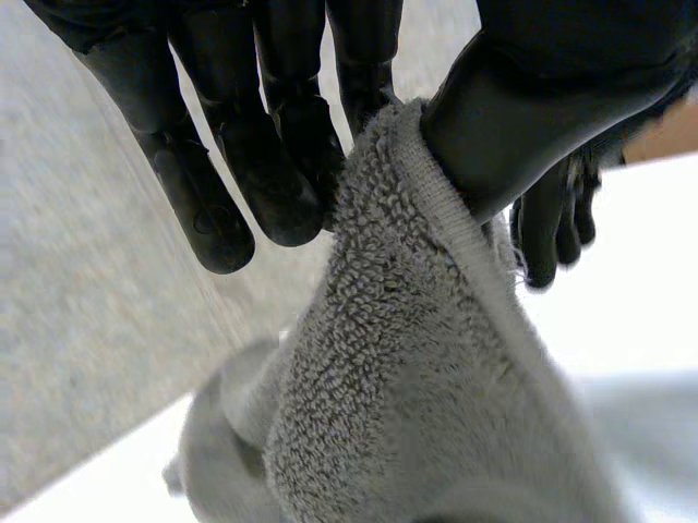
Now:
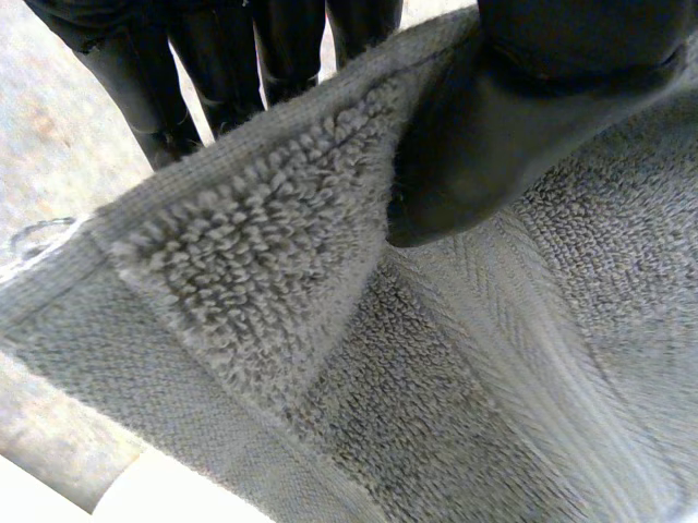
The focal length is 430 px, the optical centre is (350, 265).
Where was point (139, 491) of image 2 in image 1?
out of view
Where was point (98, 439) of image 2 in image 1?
out of view
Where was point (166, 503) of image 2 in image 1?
out of view
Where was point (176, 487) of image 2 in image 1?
out of view
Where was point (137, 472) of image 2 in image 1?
out of view
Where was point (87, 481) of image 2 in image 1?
out of view
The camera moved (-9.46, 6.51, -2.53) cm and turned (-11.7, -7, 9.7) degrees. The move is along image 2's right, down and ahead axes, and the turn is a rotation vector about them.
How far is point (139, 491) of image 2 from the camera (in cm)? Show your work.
Same point in image 1: out of view, so can't triangulate
Depth ≈ 53.0 cm
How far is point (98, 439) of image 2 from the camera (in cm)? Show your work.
Same point in image 1: out of view, so can't triangulate
Depth ≈ 58.5 cm
